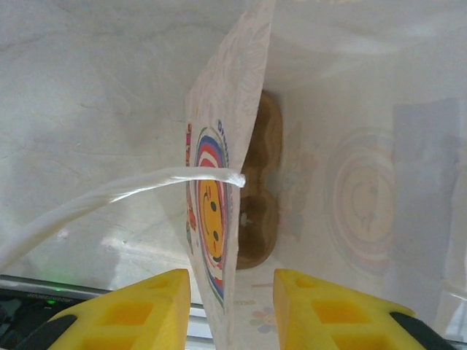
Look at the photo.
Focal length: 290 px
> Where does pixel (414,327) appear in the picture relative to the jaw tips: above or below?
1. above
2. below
2.
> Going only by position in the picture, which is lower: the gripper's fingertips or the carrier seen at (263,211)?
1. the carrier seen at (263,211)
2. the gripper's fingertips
2.
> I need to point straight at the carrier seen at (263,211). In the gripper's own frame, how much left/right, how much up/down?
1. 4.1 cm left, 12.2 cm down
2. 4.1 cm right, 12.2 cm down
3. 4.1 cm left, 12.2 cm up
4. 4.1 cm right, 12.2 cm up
2.
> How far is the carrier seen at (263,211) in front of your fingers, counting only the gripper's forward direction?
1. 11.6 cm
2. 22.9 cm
2.
